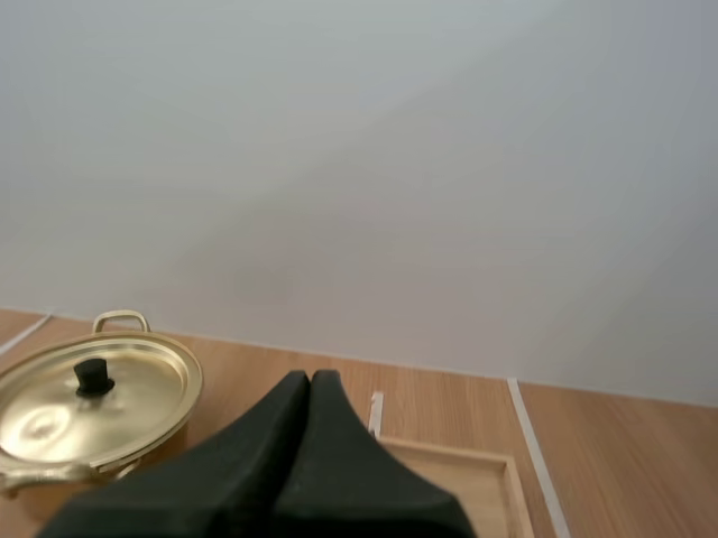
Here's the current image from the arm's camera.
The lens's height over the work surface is 332 mm.
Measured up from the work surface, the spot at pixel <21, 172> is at 196 mm.
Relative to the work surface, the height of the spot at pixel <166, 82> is 308 mm.
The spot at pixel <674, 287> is 149 mm above the work surface.
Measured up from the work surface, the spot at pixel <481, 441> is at 0 mm.
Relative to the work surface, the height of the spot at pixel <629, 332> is 87 mm.
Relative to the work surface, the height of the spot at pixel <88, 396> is 80 mm.
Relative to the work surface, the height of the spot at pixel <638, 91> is 339 mm.
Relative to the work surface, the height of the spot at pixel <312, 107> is 296 mm.
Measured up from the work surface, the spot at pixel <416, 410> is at 0 mm.
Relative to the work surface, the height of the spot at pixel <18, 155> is 215 mm.
